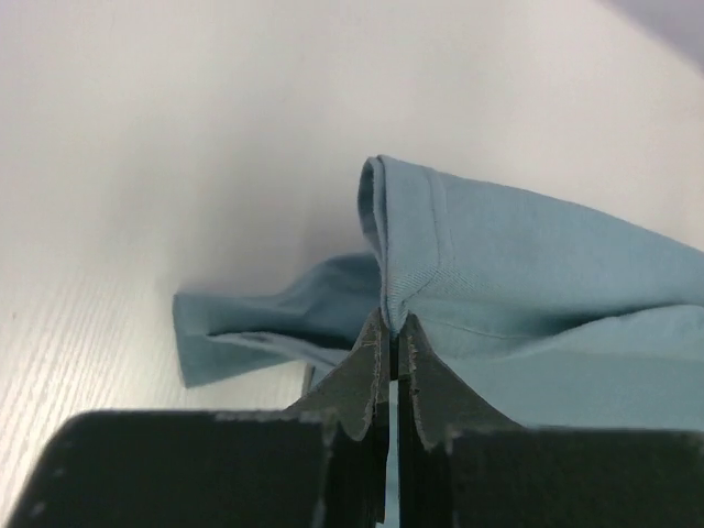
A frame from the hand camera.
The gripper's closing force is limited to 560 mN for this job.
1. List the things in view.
In view are a blue-grey piece of fabric, a dark two-fingered gripper and a pale surface.
2. Camera-to-point at x=64, y=204 range? Use centimetres.
From where the picture was taken, the point at x=64, y=204 is about 30.8 cm away.
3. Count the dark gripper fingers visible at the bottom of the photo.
There are two dark gripper fingers.
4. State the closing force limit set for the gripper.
The closing force limit is 560 mN.
5. Which of the point at x=37, y=250 and the point at x=554, y=51 is at the front, depth-wise?
Comparing the point at x=37, y=250 and the point at x=554, y=51, the smaller distance from the camera belongs to the point at x=37, y=250.
6. Tell me the distance from the viewpoint to the point at x=262, y=79. Use centimetres.
The camera sees the point at x=262, y=79 at a depth of 37.2 cm.
7. What depth would a depth sensor at the camera report for the spot at x=409, y=253? Use centimetres.
The spot at x=409, y=253 sits 16.5 cm from the camera.
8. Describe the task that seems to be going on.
The gripper seems to be grasping a piece of fabric, perhaps to fold or move it.
